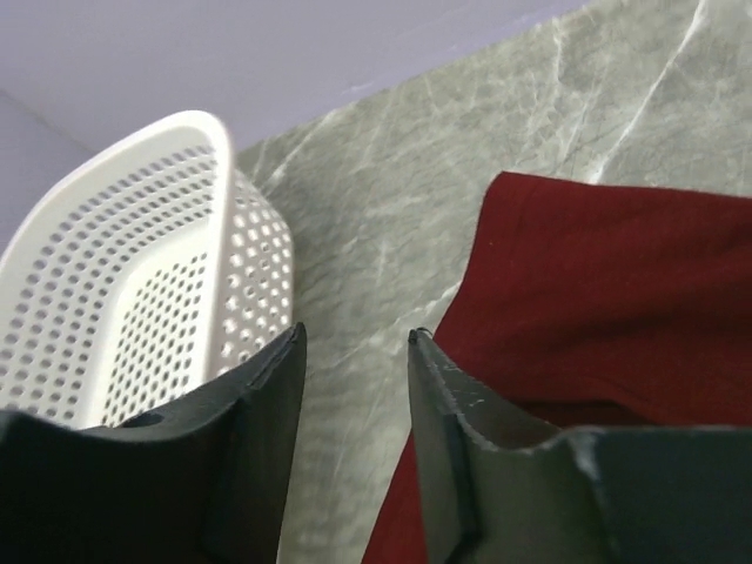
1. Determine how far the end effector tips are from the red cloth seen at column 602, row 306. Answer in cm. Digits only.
11.0
